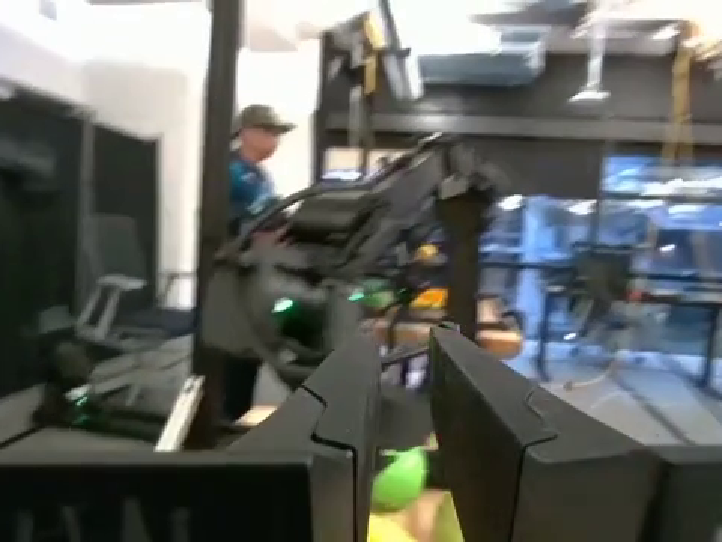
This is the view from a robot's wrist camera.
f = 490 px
1. Please report the distance between the lens and the point at <445, 337>. (Unit: mm)
95 millimeters
2. What's the distance from my viewpoint to the point at <597, 261>? (Unit: mm)
3796 millimeters
3. Does the point at <483, 95> lie beyond 1700 millimeters of the camera? True or false?
true
4. Is the gap between the camera and the point at <95, 140> smaller than 2000 millimeters? True or false?
false
